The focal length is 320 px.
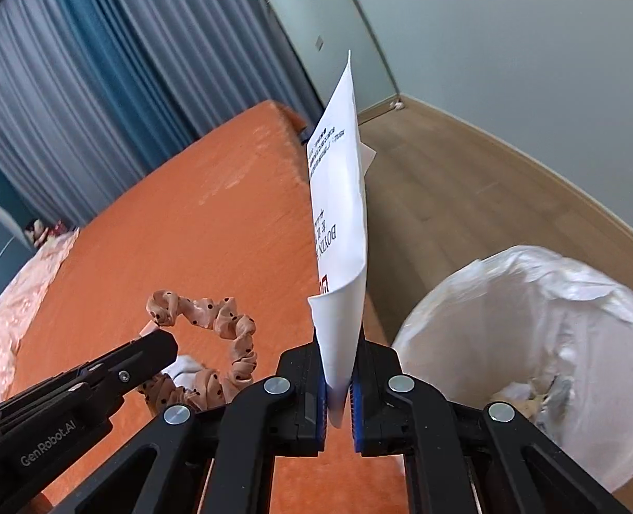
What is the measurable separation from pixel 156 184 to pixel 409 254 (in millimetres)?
1087

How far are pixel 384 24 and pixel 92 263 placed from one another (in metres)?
1.87

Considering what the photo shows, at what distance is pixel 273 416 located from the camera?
0.244ft

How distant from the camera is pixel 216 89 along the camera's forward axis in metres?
1.76

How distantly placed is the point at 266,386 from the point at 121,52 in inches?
85.98

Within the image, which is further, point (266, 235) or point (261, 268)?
point (266, 235)

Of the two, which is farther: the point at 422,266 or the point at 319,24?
the point at 319,24

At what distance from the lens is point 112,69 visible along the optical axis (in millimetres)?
1475

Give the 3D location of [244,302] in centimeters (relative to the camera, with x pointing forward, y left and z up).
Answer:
(47.5, 10.9, -6.8)

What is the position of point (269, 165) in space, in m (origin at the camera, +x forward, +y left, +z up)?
(0.800, 0.123, 0.232)

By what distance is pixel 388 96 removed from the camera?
1.96 meters

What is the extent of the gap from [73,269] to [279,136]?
1.11 meters

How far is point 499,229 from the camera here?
36.87 inches

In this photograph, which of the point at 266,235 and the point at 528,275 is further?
the point at 266,235

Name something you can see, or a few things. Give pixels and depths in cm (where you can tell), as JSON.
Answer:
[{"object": "white bag", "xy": [535, 362], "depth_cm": 34.6}, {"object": "pink quilt", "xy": [25, 278]}, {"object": "white hotel paper sheet", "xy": [343, 216], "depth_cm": 8.2}]

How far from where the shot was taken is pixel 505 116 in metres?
1.00

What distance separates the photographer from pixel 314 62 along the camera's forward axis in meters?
1.78

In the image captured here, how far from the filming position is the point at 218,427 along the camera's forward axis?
0.236 feet
